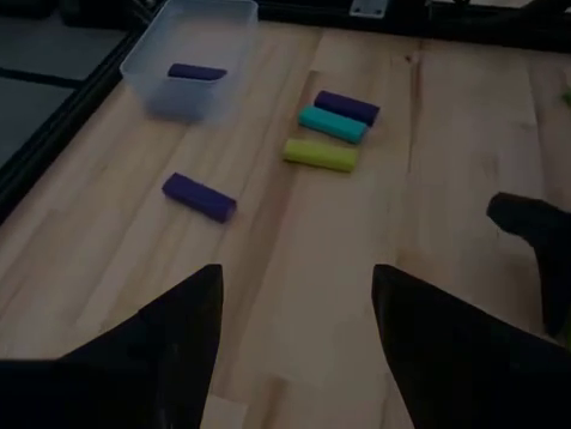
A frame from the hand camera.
[request] To correct an aim that landed on the dark purple block @ column 204, row 199 when the yellow-green block @ column 315, row 153 was the target, which way in the image should it move, left or right?
[reply] Right.
[request] If the left side of the image is trimmed away right up to the gripper, is the dark purple block @ column 204, row 199 removed?
[reply] Yes.
